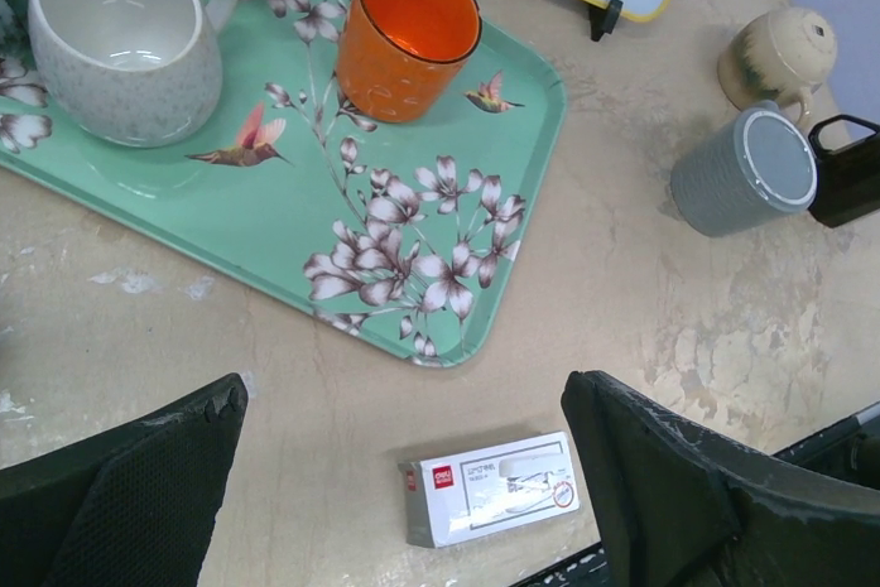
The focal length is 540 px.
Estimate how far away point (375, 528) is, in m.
0.35
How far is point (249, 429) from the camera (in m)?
0.34
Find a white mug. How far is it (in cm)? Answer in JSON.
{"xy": [124, 41], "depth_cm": 32.5}
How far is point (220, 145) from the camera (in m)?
0.37
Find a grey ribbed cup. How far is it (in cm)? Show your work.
Location: (744, 178)
Endpoints: (712, 135), (773, 218)
Size in the image = √((773 − 712)² + (218 − 135)²) = 103 px
True size ≈ 9.2 cm
Depth = focal length × true size ÷ size in the image = 540 × 9.2 ÷ 103 = 48.2 cm
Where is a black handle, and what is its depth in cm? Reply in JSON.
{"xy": [874, 128], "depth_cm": 57.6}
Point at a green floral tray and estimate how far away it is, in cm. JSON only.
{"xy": [361, 216], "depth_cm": 39.6}
